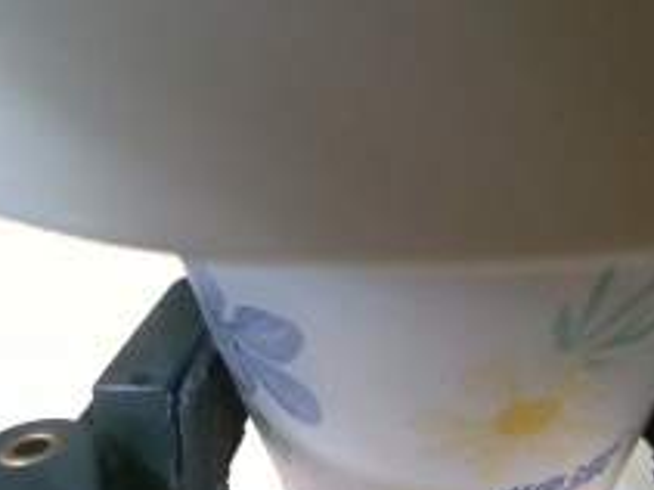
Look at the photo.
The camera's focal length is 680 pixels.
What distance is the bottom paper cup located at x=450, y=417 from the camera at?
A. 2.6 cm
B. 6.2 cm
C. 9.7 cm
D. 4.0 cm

B.

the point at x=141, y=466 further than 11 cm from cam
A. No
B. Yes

A.

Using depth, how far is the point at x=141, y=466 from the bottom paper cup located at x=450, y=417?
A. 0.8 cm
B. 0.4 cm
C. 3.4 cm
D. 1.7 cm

C.

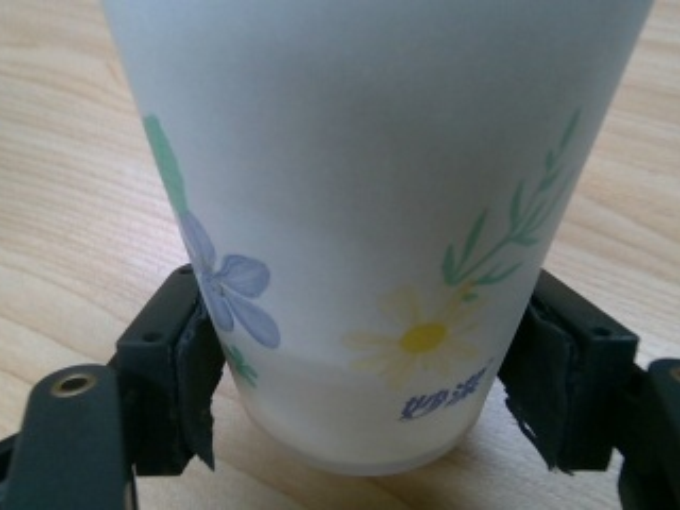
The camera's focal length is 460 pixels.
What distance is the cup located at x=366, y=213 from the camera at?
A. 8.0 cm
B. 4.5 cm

B.

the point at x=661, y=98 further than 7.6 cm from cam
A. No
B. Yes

B.

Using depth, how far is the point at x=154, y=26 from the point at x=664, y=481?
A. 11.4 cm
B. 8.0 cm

B.

